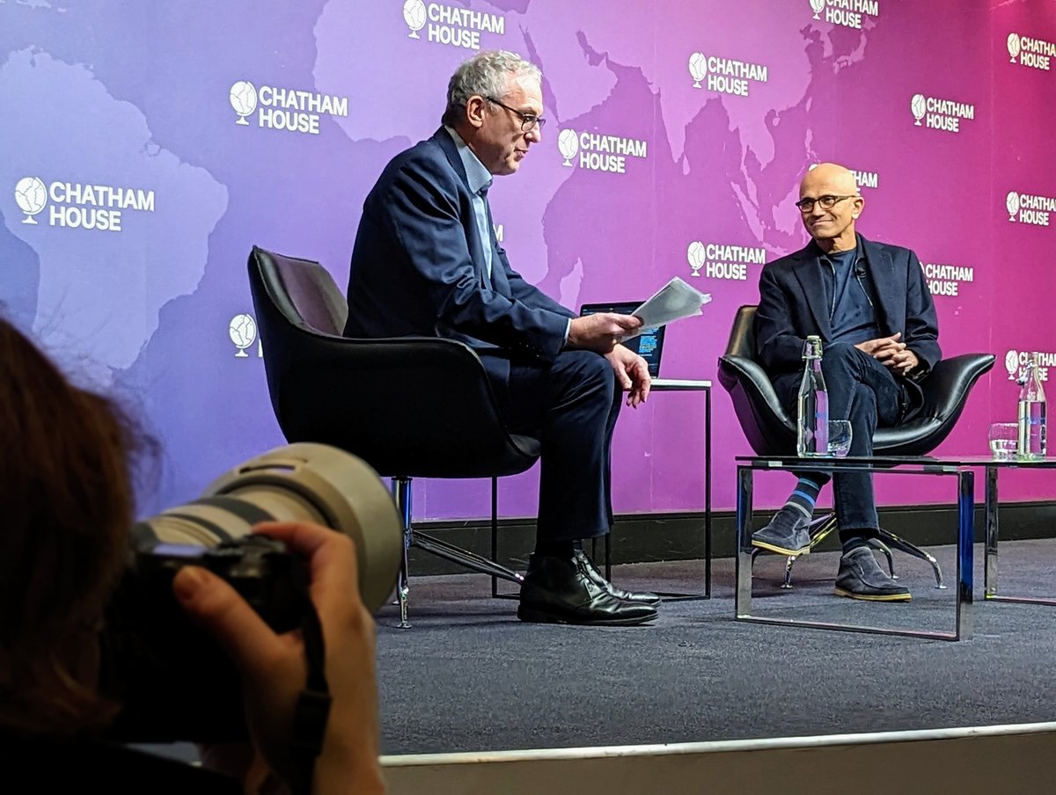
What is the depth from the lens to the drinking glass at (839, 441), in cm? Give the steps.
Edge pixels: (840, 419), (839, 457)
Physical size across the line of sight ≈ 9.7 cm
Apparent size = √((840 - 839)² + (457 - 419)²) = 38 px
Focal length ≈ 1330 px
Distance = focal length · physical size / apparent size = 1330 · 9.7 / 38 = 339.5 cm
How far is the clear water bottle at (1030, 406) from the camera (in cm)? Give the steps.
Edge pixels: (1032, 352), (1031, 459)
Physical size across the line of sight ≈ 29.7 cm
Apparent size = √((1032 - 1031)² + (459 - 352)²) = 107 px
Distance = focal length · physical size / apparent size = 1330 · 29.7 / 107 = 369.2 cm
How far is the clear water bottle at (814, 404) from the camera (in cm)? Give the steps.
Edge pixels: (813, 335), (812, 457)
Physical size across the line of sight ≈ 32.5 cm
Apparent size = √((813 - 812)² + (457 - 335)²) = 122 px
Distance = focal length · physical size / apparent size = 1330 · 32.5 / 122 = 354.3 cm
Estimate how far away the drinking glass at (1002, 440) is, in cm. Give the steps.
Edge pixels: (1002, 422), (1002, 459)
Physical size across the line of sight ≈ 10.4 cm
Apparent size = 459 - 422 = 37 px
Distance = focal length · physical size / apparent size = 1330 · 10.4 / 37 = 373.8 cm
